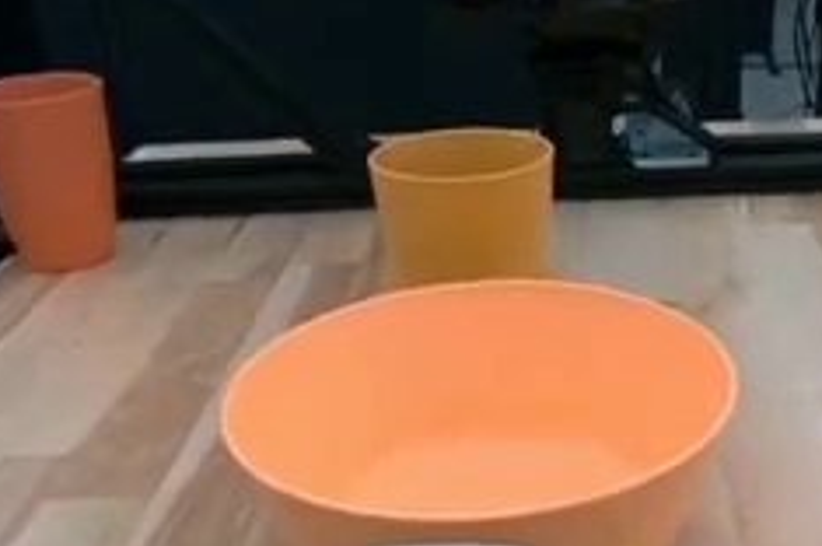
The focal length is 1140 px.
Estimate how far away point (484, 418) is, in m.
0.453
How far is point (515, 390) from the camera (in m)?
0.452
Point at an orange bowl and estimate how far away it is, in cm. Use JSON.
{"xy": [477, 411], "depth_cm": 45.3}
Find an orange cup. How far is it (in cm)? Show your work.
Location: (33, 117)
Edges: (28, 74), (57, 272)
Span in pixels = sqrt((57 - 28)**2 + (272 - 74)**2) = 200 px
Real span ~ 12.0 cm
Distance from the camera = focal length * real span / span in pixels = 1140 * 12.0 / 200 = 68.4 cm
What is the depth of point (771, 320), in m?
0.566
